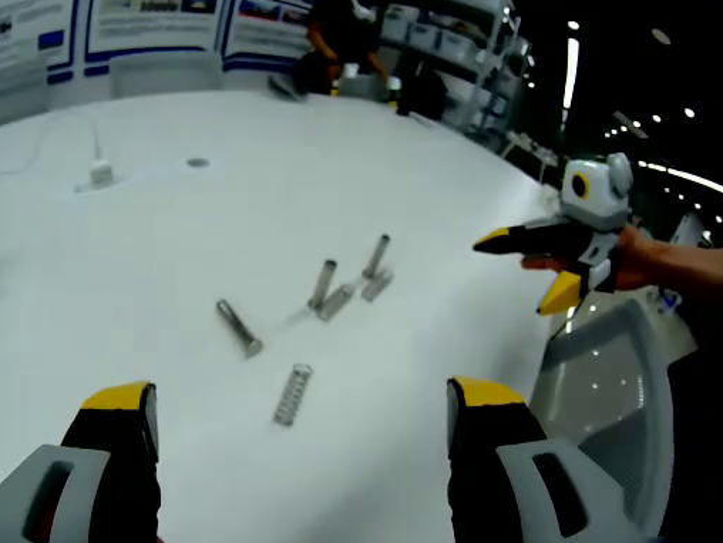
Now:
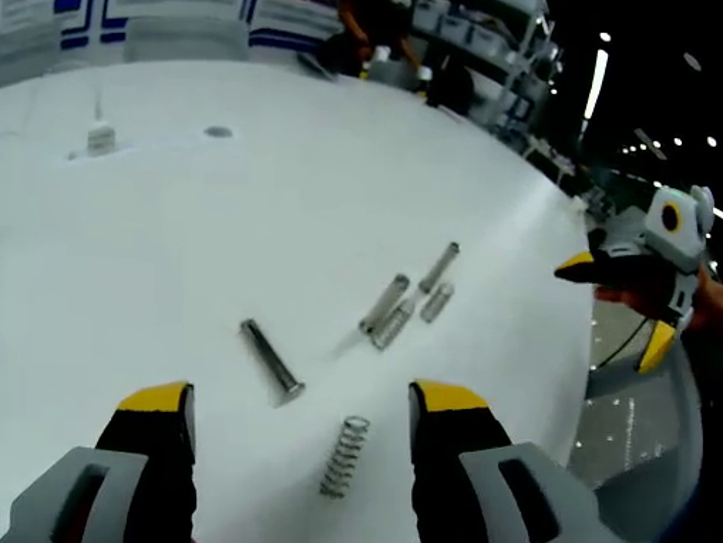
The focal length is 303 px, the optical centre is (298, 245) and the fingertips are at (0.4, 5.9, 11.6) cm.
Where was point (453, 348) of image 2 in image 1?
[393, 319]
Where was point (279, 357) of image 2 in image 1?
[244, 324]
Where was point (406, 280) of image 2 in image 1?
[335, 265]
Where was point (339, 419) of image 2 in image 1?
[289, 368]
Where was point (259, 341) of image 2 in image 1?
[230, 315]
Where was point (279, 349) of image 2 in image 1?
[246, 320]
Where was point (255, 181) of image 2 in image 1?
[230, 200]
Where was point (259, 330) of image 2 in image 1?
[230, 307]
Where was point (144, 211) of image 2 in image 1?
[142, 230]
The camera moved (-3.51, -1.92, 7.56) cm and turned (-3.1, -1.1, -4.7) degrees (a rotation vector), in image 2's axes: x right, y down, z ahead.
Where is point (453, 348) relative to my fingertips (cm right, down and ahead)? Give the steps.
In image 1: (393, 319)
Lens distortion: too large to triangulate
Estimated depth ≈ 22.7 cm
Right of the camera ≈ 13.5 cm
Down from the camera ≈ 9.0 cm
From the fingertips = (right, down, depth) - fingertips = (13.5, 9.0, 22.7) - (0.4, 5.9, 11.6) = (13.1, 3.1, 11.1) cm
Is that point where the fingertips would close? no
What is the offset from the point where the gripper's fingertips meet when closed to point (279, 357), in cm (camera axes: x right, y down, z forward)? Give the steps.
In image 1: (244, 324)
Lens distortion: small
Without the rotation = (244, 324) rotated by (3.1, 1.1, 4.7) degrees = (245, 302)
Parallax in y = 302 - 357 = -55 px
Pixels from centre = 302 - 245 = 57 px
Depth = (focal length * move down - pixels from centre * move ahead) / parallax = (303 * (-1.92) - 57 * 7.56) / (-55) = (-581.76 - 430.92) / (-55) = -1012.68 / (-55) = 18.4 cm
Right of the camera ≈ -1.2 cm
Down from the camera ≈ 7.1 cm
From the fingertips = (right, down, depth) - fingertips = (-1.2, 7.1, 18.4) - (0.4, 5.9, 11.6) = (-1.6, 1.2, 6.8) cm
Is that point where the fingertips would close? no
